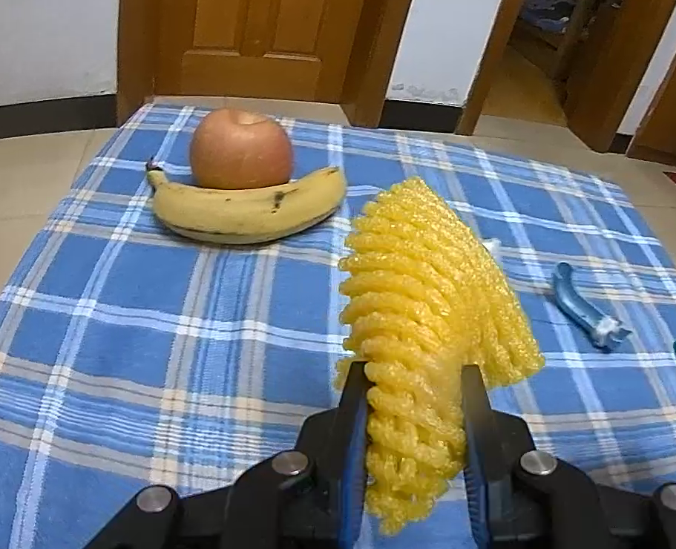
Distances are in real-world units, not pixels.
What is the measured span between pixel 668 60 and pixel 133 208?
2.531m

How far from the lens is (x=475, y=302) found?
13.1 centimetres

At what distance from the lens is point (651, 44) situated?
162.2 centimetres

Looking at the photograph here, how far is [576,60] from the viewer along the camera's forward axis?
104.70 inches

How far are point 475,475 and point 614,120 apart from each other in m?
2.477

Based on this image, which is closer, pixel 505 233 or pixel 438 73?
pixel 505 233

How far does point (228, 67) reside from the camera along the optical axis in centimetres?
160.3

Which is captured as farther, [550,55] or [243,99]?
[550,55]

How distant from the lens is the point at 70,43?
3.835 feet

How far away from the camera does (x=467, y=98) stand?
169.5cm

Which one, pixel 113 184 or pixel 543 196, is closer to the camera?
pixel 113 184

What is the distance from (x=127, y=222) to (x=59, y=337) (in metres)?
0.102

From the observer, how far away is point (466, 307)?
0.420 feet

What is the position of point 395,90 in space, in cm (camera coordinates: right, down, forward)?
(20.2, -69.5, 162.2)

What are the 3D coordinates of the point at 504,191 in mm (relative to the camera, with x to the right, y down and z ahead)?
(154, -78, 400)

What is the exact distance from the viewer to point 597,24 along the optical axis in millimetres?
2095

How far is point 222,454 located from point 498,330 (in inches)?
5.43

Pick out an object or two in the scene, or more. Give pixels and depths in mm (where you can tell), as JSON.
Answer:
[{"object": "banana", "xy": [247, 210], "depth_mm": 276}, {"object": "blue plaid tablecloth", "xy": [128, 362], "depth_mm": 220}, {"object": "yellow foam fruit net", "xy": [427, 288]}, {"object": "apple", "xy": [240, 149], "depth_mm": 287}]
